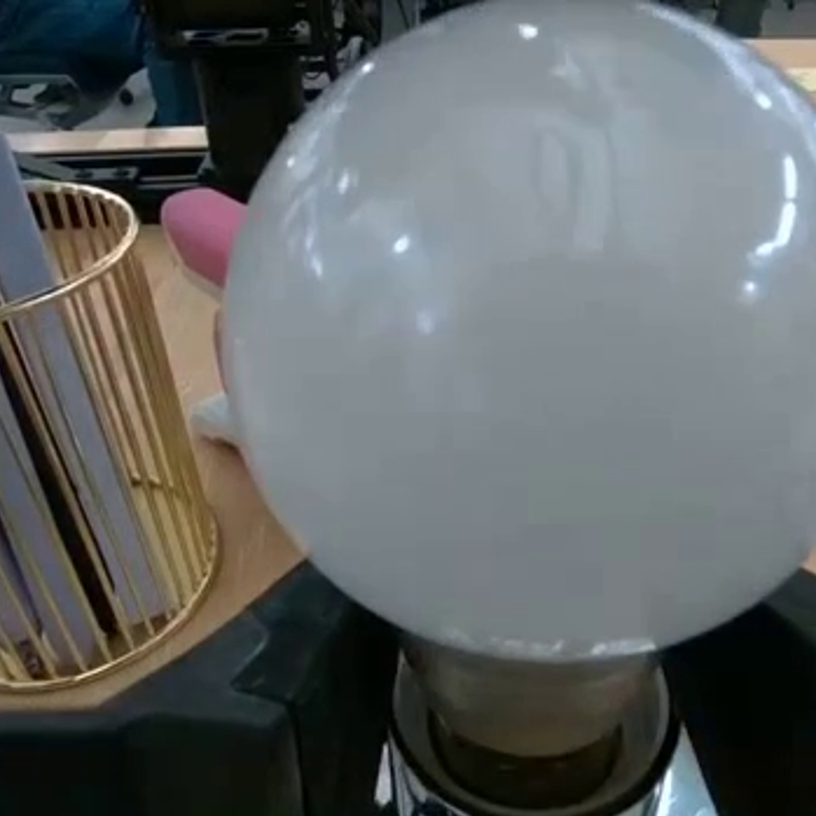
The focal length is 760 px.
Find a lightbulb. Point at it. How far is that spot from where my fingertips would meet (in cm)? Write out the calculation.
Where the fingertips would meet: pixel (531, 544), depth ≈ 10.9 cm
Lightbulb: pixel (559, 328), depth ≈ 4.9 cm
Forward = object depth − fingertip depth = 4.9 − 10.9 = -6.0 cm
Right of the fingertips ≈ -0.4 cm
Down from the fingertips ≈ -2.4 cm
Distance = √(forward² + right² + down²) = √((-6.0)² + (-0.4)² + (-2.4)²) = 6.5 cm
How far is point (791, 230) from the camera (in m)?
0.05
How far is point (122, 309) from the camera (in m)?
0.16
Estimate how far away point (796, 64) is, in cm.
74.3
